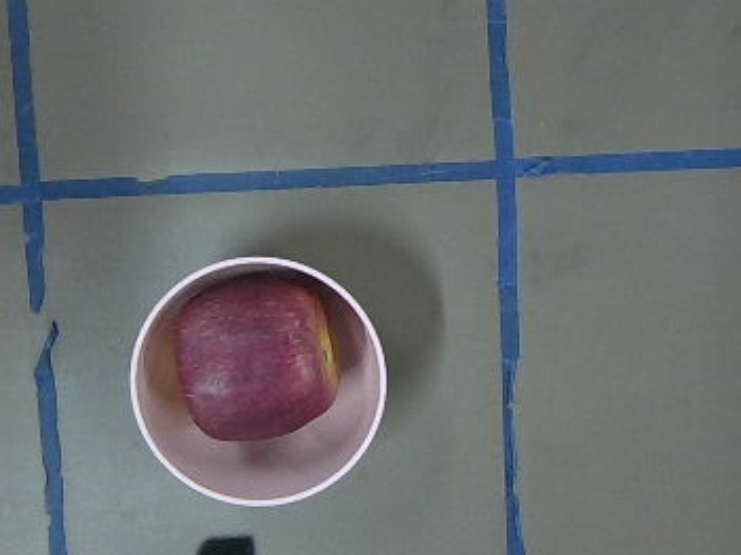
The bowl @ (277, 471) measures 12.0 centimeters across.
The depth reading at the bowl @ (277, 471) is 48.4 centimeters.
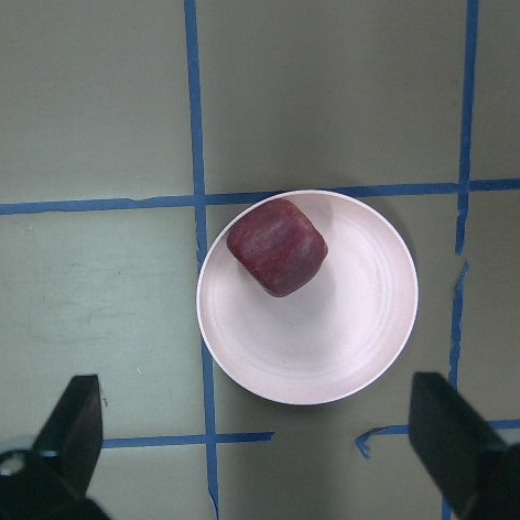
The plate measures 19.7 centimeters across.
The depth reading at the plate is 49.0 centimeters.
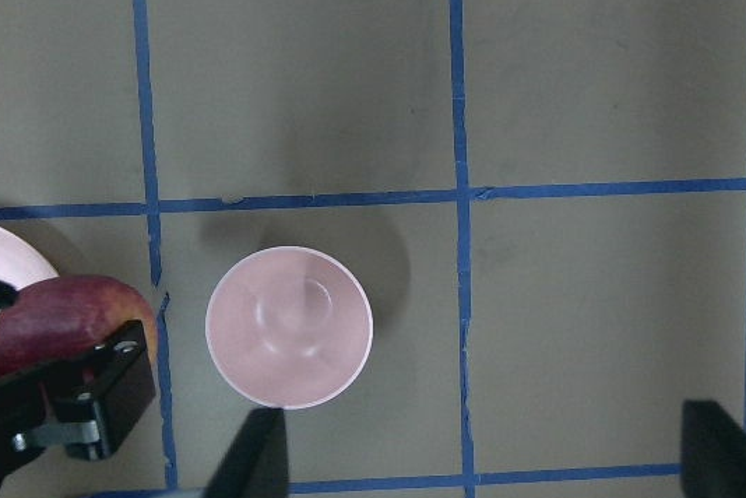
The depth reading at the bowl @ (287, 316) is 51.8 centimeters.
